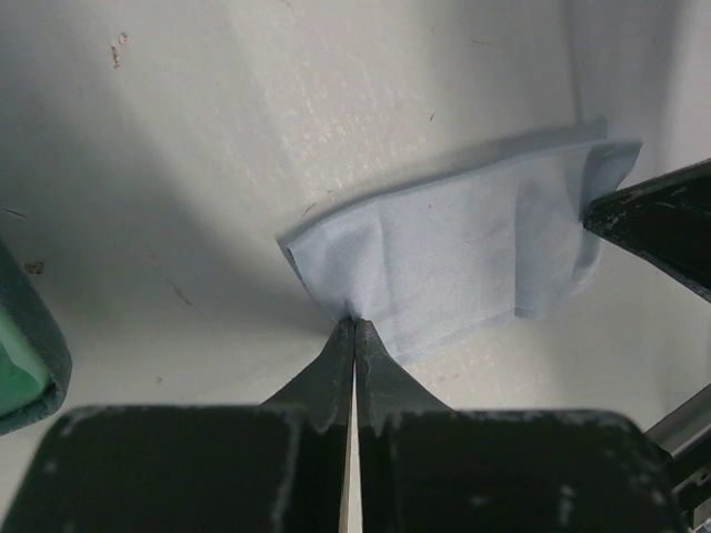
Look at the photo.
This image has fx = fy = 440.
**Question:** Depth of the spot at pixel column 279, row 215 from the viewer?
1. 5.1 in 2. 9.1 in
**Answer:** 1.

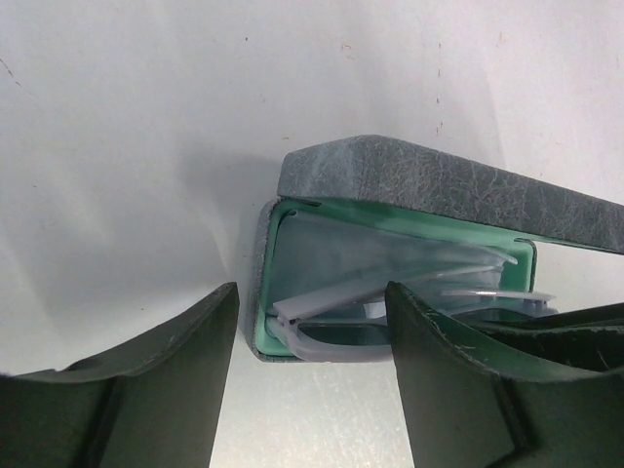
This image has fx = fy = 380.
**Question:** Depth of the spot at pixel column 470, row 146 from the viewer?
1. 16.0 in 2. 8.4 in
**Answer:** 2.

